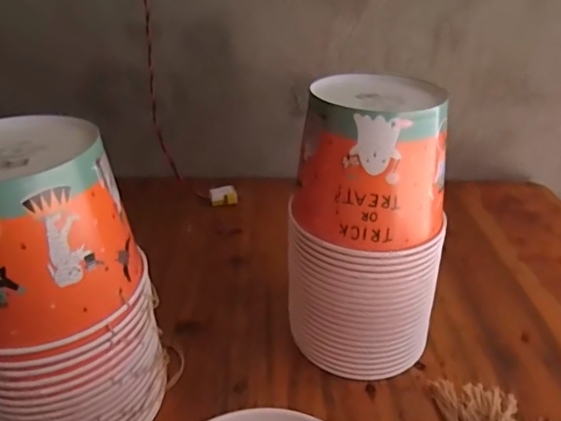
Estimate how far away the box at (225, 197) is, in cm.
85.6
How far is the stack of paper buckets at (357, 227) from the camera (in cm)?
51.6
